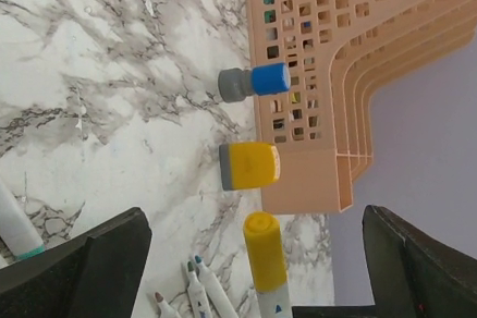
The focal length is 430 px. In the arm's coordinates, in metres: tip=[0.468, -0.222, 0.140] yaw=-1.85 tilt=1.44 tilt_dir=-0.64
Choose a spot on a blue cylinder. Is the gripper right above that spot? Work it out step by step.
Blue cylinder: at (272, 77)
Going straight down, the gripper lands at: (17, 234)
Offset right in the picture ≈ 0.190 m
Offset up in the picture ≈ 0.166 m
Picture right, in the arm's axes = (cos(yaw), sin(yaw)) = (cos(-1.85), sin(-1.85)) = (-0.276, -0.961)
Picture up, in the arm's axes = (-sin(yaw), cos(yaw)) = (0.961, -0.276)
Move = offset right × picture right + offset up × picture up = 0.190 × (-0.276, -0.961) + 0.166 × (0.961, -0.276) = (0.107, -0.228) m
New position = tip + move = (0.468, -0.222) + (0.107, -0.228) = (0.575, -0.450) m
Distance to move = √(0.107² + (-0.228)²) = 0.252 m
Lined up (within 0.02 m)? 0.252 ≥ 0.02, so no
